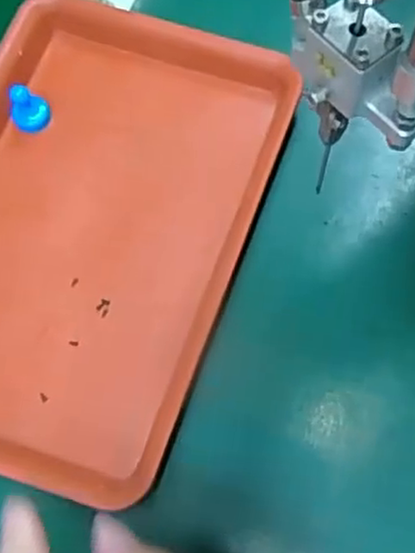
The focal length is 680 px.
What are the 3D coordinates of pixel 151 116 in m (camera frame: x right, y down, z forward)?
(-0.029, -0.085, 0.373)

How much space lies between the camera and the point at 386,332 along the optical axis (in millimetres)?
329

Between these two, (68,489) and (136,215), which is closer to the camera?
(68,489)

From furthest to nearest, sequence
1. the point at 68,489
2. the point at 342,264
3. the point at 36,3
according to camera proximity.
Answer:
1. the point at 36,3
2. the point at 342,264
3. the point at 68,489

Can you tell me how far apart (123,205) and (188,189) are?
0.112 feet

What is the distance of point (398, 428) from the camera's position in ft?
1.033

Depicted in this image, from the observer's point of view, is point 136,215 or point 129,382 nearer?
point 129,382

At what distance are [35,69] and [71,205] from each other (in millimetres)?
79

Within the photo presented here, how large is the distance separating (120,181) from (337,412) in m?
0.162

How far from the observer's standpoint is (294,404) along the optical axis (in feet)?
1.059

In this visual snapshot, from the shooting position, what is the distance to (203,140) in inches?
14.29

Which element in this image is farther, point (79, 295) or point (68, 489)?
point (79, 295)

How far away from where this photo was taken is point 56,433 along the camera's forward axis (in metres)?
0.311

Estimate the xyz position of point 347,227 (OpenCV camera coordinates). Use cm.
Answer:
(7.1, -2.4, 33.7)

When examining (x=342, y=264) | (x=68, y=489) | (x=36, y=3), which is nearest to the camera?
(x=68, y=489)

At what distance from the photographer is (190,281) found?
33.5cm

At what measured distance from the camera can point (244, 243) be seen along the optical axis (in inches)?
13.23

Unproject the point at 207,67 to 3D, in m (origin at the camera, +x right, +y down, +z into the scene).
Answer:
(0.001, -0.112, 0.373)

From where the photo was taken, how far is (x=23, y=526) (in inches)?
8.42

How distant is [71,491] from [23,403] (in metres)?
0.052

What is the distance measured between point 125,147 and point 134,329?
0.102 metres

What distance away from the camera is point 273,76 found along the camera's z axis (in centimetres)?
36.0

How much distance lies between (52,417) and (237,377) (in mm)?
86
